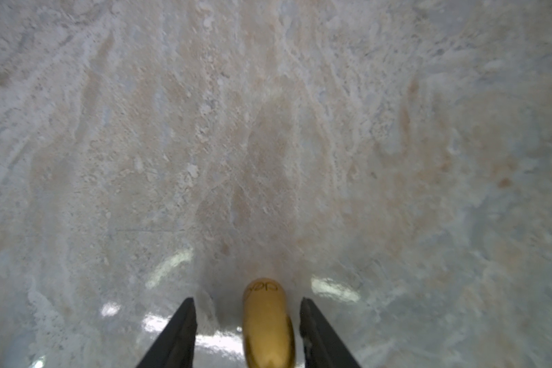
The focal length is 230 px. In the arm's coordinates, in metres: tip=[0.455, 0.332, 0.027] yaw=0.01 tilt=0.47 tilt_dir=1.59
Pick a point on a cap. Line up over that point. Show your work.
Cap: pixel (268, 329)
Where the gripper would land: (252, 310)
Offset right in the picture ≈ 0.004 m
Offset up in the picture ≈ 0.006 m, after correcting for the viewing angle (in raw pixels, the point is below the landing spot)
Picture right, in the arm's axes = (cos(yaw), sin(yaw)) = (cos(0.01), sin(0.01)) = (1.000, 0.010)
Picture up, in the arm's axes = (-sin(yaw), cos(yaw)) = (-0.010, 1.000)
Move = offset right * picture right + offset up * picture up = 0.004 * (1.000, 0.010) + 0.006 * (-0.010, 1.000) = (0.004, 0.006) m
Target = tip + move = (0.455, 0.332) + (0.004, 0.006) = (0.459, 0.338) m
Distance to move = sqrt(0.004^2 + 0.006^2) = 0.007 m
Lined up to begin with (within 0.02 m)? 0.007 < 0.02, so yes
